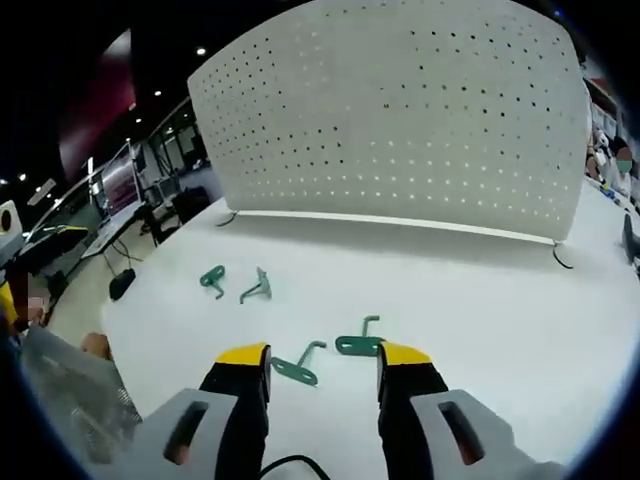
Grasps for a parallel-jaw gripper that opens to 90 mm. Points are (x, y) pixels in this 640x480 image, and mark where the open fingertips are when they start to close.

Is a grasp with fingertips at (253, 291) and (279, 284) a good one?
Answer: Yes

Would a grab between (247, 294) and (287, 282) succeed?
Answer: Yes

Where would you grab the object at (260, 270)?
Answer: [[255, 288], [276, 280]]

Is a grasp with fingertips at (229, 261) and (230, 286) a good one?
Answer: No

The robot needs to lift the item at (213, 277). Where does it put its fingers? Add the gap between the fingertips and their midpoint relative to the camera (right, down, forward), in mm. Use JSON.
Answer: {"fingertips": [[193, 298], [235, 262]], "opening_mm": 88, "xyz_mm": [-162, 49, 285]}

